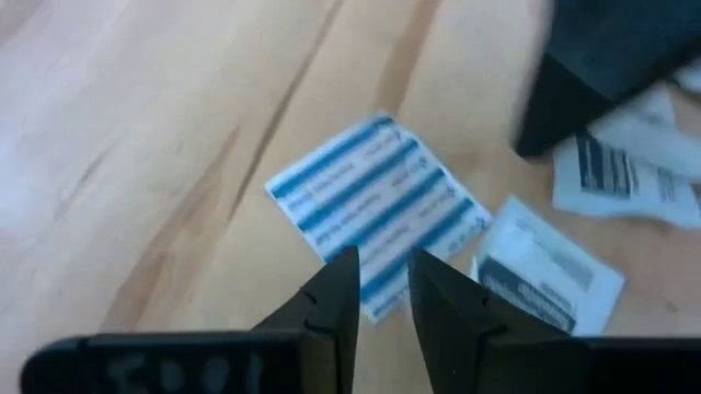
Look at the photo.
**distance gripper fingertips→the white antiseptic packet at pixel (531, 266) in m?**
0.061

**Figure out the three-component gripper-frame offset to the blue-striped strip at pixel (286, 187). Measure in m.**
0.036 left, 0.013 up, 0.033 forward

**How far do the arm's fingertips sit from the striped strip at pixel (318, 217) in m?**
0.036

